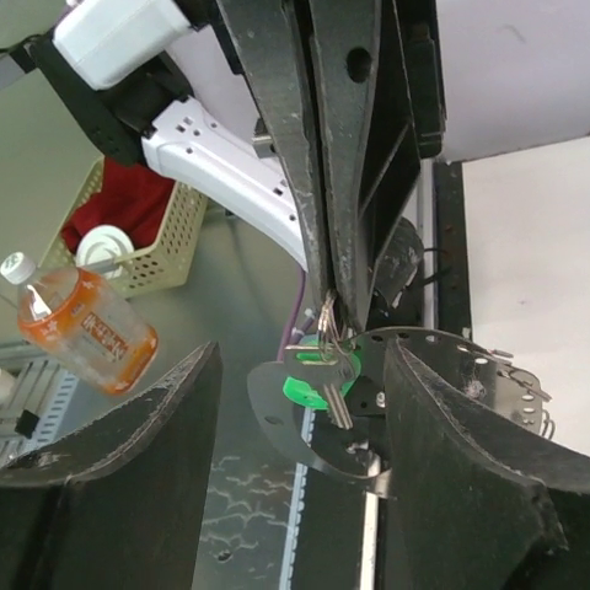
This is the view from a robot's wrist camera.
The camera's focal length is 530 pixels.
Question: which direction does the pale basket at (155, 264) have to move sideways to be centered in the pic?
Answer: right

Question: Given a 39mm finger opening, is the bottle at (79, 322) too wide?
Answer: Yep

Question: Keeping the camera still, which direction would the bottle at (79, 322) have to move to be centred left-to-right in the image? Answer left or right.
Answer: right

